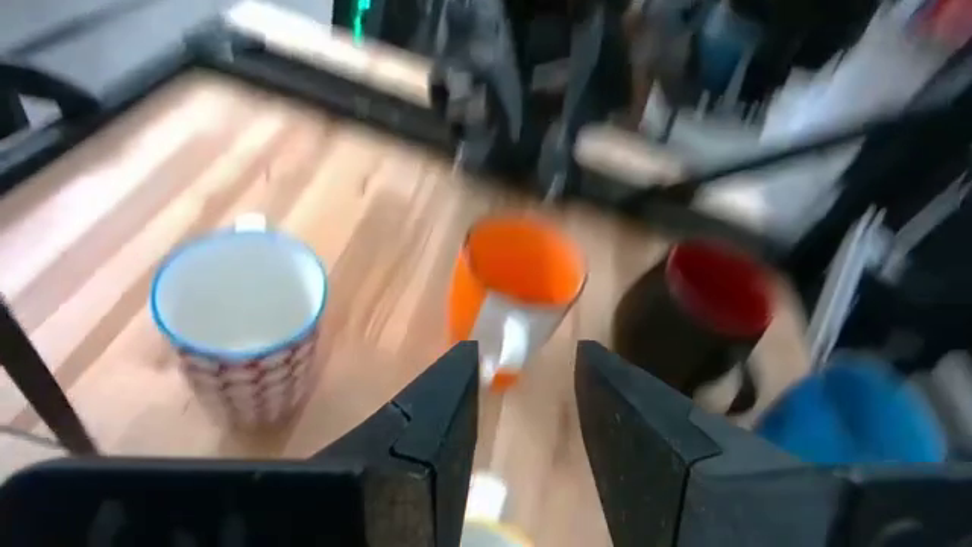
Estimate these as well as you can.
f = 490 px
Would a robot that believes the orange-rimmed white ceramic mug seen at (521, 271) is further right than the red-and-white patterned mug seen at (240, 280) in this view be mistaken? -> no
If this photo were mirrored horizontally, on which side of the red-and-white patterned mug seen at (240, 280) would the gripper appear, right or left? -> left
